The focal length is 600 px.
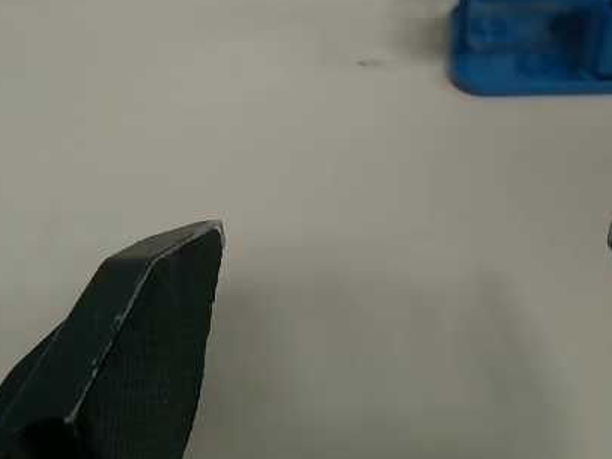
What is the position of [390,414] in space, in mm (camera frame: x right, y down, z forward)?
(20, 43, 141)

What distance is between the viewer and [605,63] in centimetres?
21.1

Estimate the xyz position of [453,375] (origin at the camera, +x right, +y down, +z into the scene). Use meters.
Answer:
(0.036, 0.036, 0.146)

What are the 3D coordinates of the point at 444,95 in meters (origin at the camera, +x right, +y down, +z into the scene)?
(0.054, -0.052, 0.227)

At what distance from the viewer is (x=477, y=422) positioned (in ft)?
0.45

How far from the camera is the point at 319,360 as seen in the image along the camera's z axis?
152mm

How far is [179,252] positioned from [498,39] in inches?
7.67

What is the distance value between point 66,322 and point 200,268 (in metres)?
0.03

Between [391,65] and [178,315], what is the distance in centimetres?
18.6

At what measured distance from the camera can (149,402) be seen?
0.07 metres

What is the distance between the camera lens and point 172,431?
0.08 meters

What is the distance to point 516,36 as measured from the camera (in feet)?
0.77

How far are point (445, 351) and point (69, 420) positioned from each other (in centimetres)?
10.8

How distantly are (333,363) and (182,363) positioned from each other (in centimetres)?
7.3

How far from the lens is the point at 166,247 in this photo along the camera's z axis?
0.08 m

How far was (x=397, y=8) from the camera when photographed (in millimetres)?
272

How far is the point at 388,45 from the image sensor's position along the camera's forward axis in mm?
253

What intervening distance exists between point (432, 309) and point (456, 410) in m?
0.03
